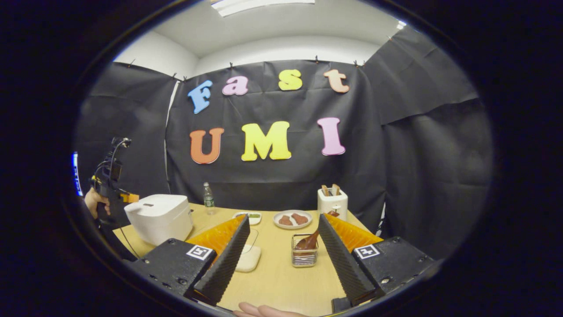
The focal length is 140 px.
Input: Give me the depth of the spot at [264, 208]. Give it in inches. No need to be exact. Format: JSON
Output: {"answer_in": 37}
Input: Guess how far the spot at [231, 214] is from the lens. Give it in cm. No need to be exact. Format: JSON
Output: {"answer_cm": 76}
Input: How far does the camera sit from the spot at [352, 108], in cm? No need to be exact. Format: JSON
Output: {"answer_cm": 91}
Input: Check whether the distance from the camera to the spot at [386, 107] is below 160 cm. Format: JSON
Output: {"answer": true}
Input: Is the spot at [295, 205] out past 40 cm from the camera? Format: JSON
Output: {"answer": true}
